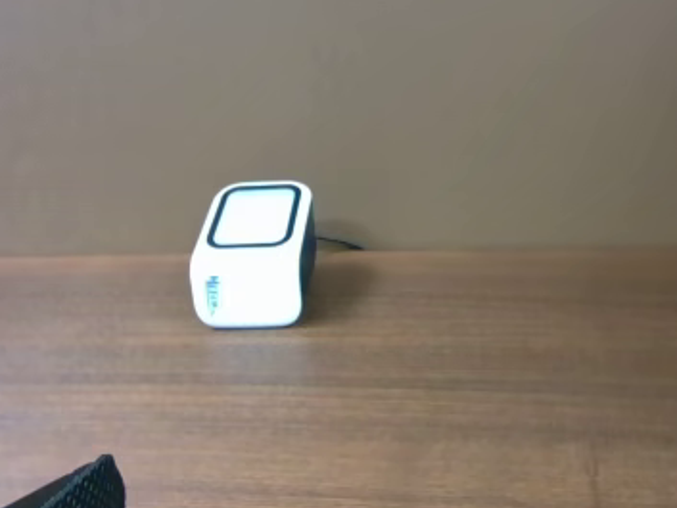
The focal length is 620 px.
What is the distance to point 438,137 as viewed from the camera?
1.907 ft

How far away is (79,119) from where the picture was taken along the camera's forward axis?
648 mm

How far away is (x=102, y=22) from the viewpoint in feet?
1.97

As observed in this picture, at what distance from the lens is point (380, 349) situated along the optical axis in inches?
18.53

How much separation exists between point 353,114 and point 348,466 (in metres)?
0.34

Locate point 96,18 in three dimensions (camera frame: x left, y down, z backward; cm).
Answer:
(21.6, -21.4, -60.1)

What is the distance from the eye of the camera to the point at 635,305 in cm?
48.5

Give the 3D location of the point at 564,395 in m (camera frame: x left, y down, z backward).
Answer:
(-0.149, 0.094, -0.392)

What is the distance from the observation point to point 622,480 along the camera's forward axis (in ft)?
1.05

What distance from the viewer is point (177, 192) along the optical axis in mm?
662

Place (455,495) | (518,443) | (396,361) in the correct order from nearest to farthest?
(455,495)
(518,443)
(396,361)

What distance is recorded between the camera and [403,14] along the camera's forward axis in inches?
21.30

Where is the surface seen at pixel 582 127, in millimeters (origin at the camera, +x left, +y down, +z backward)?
(-223, -116, -548)

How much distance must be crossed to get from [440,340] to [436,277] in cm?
11.1

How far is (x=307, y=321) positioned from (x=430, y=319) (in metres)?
0.10

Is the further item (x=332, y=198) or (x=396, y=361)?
(x=332, y=198)

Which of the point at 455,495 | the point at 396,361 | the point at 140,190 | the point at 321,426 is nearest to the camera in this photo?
the point at 455,495

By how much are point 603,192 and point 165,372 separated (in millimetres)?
417

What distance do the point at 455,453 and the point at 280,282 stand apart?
0.676 ft

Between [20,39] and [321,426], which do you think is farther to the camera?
[20,39]

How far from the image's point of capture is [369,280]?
1.900 ft

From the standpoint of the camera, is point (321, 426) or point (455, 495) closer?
point (455, 495)

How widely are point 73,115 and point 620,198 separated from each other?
1.764ft
